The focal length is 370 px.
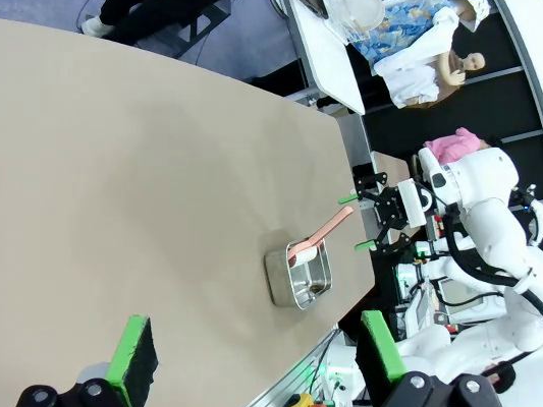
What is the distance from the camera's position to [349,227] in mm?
1127

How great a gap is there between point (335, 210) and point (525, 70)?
13.053 ft

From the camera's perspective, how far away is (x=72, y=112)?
399 millimetres

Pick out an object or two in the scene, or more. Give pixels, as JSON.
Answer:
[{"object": "tin", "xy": [300, 277]}]

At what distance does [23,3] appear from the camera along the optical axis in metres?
1.173

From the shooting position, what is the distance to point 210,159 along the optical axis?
0.613 meters

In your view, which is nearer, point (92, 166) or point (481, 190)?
point (92, 166)

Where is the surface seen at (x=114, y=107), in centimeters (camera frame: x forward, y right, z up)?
(45.9, -21.1, 13.3)

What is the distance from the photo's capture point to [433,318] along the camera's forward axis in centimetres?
282.5

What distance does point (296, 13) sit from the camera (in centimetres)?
130.4

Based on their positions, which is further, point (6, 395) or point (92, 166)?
point (92, 166)

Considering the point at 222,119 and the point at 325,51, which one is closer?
the point at 222,119

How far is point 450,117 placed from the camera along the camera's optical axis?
401.2 cm

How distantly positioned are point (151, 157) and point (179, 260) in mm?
152

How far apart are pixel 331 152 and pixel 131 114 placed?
762mm

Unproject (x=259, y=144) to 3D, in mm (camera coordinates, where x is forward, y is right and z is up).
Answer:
(767, -25, 123)

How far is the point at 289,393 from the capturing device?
0.908 m

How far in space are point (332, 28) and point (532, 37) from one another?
11.125 ft
